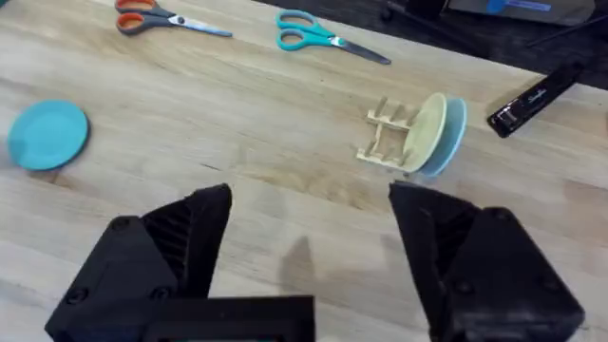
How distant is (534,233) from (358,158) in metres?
0.275

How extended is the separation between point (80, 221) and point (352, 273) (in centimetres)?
39.0

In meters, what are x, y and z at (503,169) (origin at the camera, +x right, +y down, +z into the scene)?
(0.298, 0.006, 0.531)

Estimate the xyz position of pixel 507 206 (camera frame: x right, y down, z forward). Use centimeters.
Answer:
(29.5, 6.0, 51.2)

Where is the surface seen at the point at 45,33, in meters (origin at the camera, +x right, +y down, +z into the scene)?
(-0.447, -0.225, 0.590)

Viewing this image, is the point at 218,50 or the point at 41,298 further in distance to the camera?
the point at 218,50

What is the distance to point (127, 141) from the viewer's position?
53.2 cm

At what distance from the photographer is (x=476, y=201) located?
0.514 m

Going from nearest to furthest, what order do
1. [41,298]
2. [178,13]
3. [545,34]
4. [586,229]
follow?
[41,298], [586,229], [178,13], [545,34]

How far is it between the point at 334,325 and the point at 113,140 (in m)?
0.423

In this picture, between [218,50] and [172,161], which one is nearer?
[172,161]

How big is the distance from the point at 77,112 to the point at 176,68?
0.164 metres

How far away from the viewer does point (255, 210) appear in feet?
1.647

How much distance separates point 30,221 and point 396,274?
1.700 ft

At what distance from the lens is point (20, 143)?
1.706 feet

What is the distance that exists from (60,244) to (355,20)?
1.705 meters

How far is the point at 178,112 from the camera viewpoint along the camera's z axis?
1.801 ft

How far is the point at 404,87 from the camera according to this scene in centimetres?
57.3

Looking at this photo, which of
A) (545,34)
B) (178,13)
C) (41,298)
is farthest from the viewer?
(545,34)

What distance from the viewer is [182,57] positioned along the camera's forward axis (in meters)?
0.582

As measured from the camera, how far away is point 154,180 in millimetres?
512

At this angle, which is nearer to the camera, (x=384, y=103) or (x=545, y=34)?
(x=384, y=103)

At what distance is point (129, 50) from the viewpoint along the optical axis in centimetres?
58.3
